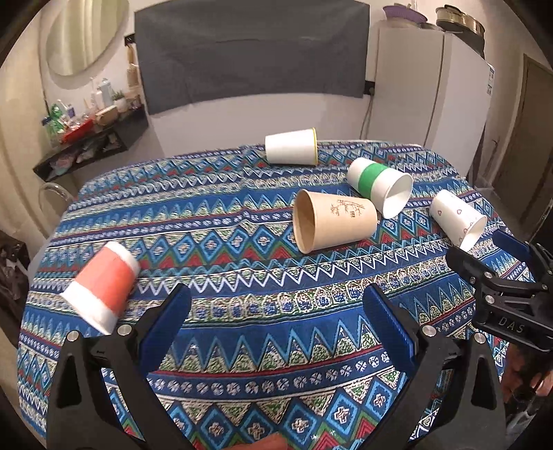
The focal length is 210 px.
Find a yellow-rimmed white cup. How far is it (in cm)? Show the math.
Pixel: (292, 147)
Edges: (290, 131), (291, 165)
Apparent size = sqrt((291 - 290)**2 + (165 - 131)**2) = 34 px
Physical size ~ 6.2 cm
Distance = focal length * physical size / apparent size = 210 * 6.2 / 34 = 38.3 cm
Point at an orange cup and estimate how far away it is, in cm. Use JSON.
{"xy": [104, 287], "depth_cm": 15.1}
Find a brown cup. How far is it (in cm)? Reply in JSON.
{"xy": [334, 222], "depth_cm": 21.2}
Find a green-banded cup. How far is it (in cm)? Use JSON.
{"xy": [378, 185], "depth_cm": 26.8}
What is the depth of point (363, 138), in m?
1.180
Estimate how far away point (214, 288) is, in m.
0.216
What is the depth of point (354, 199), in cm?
23.5
